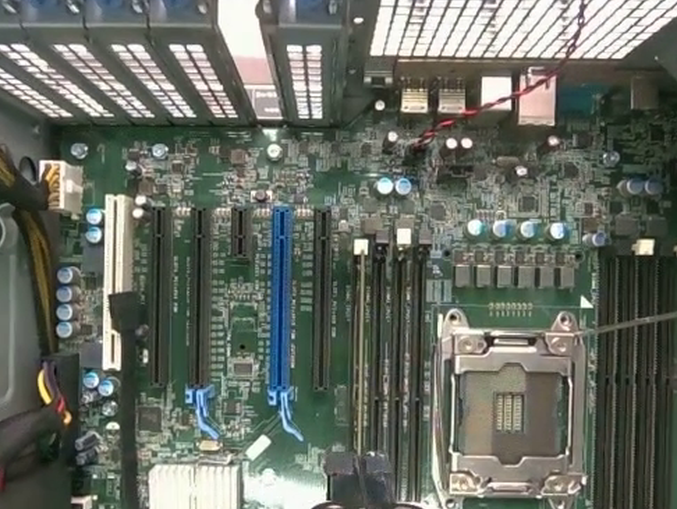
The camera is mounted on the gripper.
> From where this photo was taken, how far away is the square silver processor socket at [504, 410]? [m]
Somewhere near 0.276 metres.
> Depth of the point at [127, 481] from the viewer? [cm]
Somewhere near 26.8 centimetres.
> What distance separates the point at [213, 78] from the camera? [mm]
Looks like 220 millimetres.
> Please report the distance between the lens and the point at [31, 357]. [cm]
I'd say 26.3 centimetres.
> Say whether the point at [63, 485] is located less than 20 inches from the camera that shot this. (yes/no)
Yes.
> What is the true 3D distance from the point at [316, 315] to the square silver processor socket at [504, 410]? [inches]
4.2 inches
